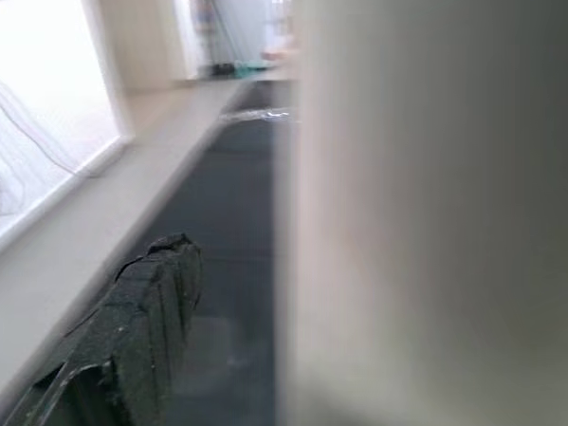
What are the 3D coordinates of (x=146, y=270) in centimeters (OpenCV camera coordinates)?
(-2.9, 1.2, 8.1)

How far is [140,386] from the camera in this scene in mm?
66

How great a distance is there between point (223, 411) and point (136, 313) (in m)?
0.17

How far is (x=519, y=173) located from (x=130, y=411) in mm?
67

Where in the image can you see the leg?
(430, 222)

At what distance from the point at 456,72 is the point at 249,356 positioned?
0.23m

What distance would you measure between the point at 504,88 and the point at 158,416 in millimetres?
75

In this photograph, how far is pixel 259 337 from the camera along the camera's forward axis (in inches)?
10.07

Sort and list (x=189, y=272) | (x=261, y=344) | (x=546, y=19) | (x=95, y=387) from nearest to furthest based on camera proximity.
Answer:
(x=546, y=19) < (x=95, y=387) < (x=189, y=272) < (x=261, y=344)

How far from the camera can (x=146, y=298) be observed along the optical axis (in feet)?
0.24

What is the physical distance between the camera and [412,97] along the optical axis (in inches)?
1.92

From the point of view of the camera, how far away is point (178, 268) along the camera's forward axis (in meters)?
0.09

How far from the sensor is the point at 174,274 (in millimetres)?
84

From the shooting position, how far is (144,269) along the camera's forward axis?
8.1 cm

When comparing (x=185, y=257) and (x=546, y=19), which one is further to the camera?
(x=185, y=257)

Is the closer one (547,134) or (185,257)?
(547,134)

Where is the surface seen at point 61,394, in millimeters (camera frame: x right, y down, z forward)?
(-33, 27, 58)

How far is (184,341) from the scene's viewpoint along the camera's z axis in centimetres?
8.3
